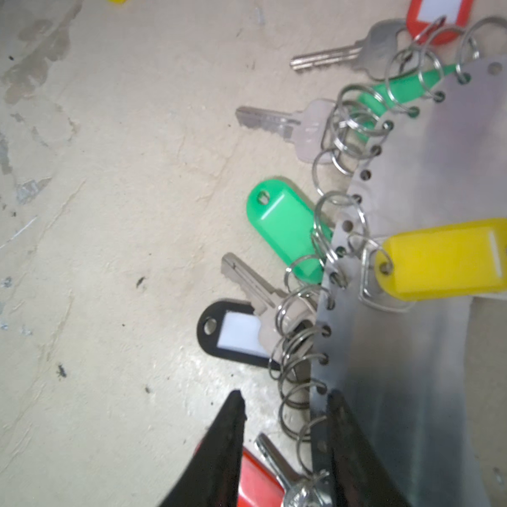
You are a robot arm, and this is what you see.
Q: Reading the picture as a north-up map, is the red tag at [415, 23] further south than the yellow tag at [477, 257]?
A: No.
Q: If y increases upward from the bottom of the image, is the y of the red tag at [415, 23] minus the y of the yellow tag at [477, 257] negative or positive?
A: Positive.
